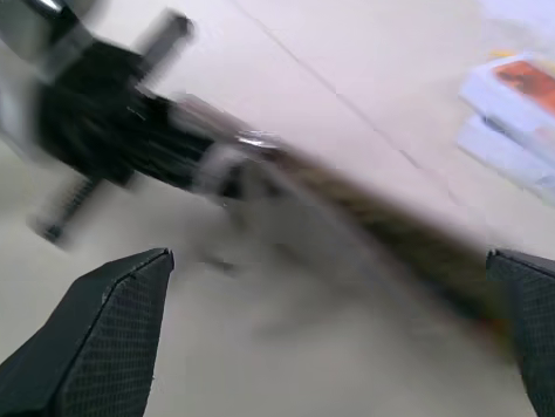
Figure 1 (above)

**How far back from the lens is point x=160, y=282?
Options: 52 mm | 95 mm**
95 mm

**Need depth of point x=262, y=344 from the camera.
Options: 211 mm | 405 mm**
211 mm

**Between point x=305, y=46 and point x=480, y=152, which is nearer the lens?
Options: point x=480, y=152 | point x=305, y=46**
point x=480, y=152

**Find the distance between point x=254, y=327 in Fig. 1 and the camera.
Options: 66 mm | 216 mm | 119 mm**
216 mm

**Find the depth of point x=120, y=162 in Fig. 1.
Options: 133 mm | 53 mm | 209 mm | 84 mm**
209 mm

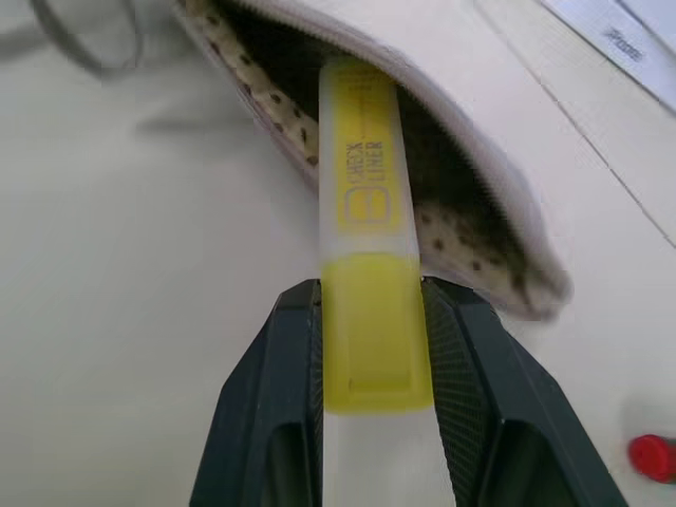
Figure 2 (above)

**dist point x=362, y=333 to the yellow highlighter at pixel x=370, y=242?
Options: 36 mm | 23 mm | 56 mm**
23 mm

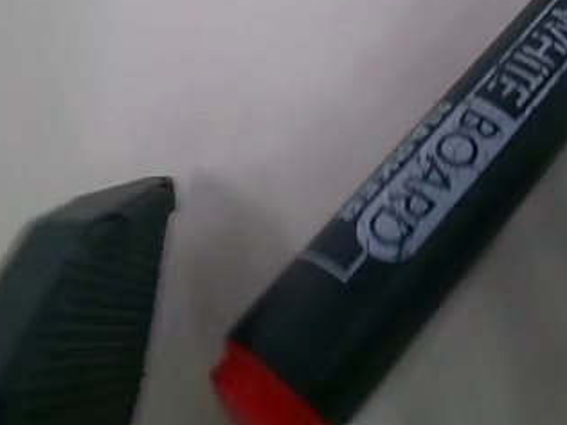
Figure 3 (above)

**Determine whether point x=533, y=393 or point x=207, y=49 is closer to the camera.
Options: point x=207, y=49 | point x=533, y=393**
point x=533, y=393

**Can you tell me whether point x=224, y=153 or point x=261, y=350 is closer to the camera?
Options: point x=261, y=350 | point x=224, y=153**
point x=261, y=350

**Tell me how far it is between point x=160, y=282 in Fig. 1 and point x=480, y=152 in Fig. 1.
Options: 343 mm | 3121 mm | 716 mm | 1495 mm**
343 mm

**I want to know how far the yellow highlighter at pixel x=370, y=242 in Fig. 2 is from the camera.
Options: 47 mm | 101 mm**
101 mm

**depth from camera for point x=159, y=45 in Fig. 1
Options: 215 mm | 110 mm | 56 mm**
215 mm

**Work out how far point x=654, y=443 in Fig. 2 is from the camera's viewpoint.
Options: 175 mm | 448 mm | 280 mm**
175 mm

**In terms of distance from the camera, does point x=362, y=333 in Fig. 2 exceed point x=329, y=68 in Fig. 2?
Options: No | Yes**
No

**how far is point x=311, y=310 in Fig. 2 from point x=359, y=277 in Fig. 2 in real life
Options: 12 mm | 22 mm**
22 mm

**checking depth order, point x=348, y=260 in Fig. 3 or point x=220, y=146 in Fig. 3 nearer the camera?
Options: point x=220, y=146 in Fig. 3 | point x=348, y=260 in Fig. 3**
point x=348, y=260 in Fig. 3

